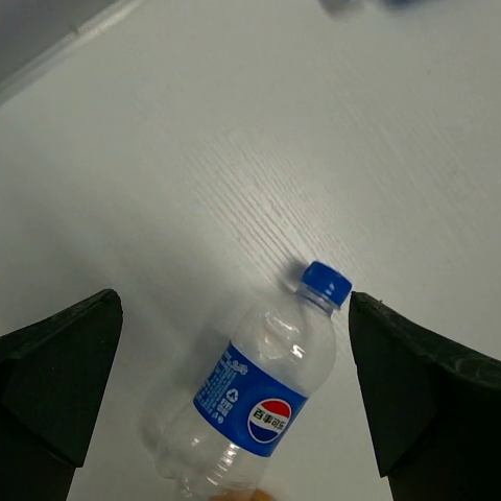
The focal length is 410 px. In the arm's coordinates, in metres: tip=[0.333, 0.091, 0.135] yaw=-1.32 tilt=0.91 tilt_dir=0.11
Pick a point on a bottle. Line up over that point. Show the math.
Bottle: at (215, 449)
Spot straight below the gripper: (207, 282)
Offset right in the picture ≈ 0.001 m
Offset up in the picture ≈ -0.090 m
Picture right, in the arm's axes = (cos(yaw), sin(yaw)) = (cos(-1.32), sin(-1.32)) = (0.248, -0.969)
Picture up, in the arm's axes = (-sin(yaw), cos(yaw)) = (0.969, 0.248)
Move = offset right × picture right + offset up × picture up = 0.001 × (0.248, -0.969) + (-0.090) × (0.969, 0.248) = (-0.087, -0.023) m
Target = tip + move = (0.333, 0.091) + (-0.087, -0.023) = (0.246, 0.068) m
Distance to move = √((-0.087)² + (-0.023)²) = 0.090 m
Lined up before moving (within 0.02 m)? 0.090 ≥ 0.02, so no
